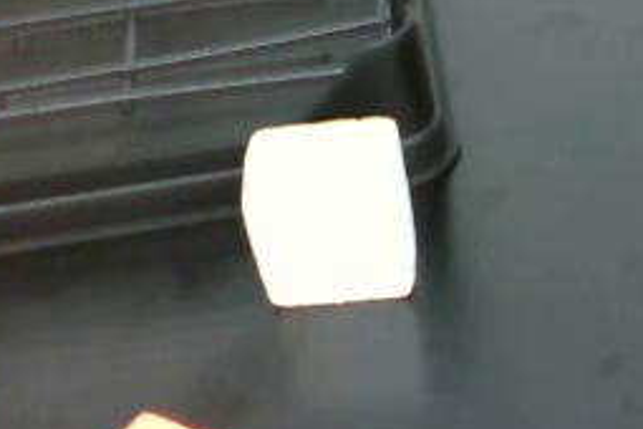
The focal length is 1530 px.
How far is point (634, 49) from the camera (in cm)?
43.8
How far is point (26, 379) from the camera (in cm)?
35.6
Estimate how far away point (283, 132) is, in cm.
36.7
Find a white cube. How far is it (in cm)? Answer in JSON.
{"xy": [329, 225], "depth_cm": 37.5}
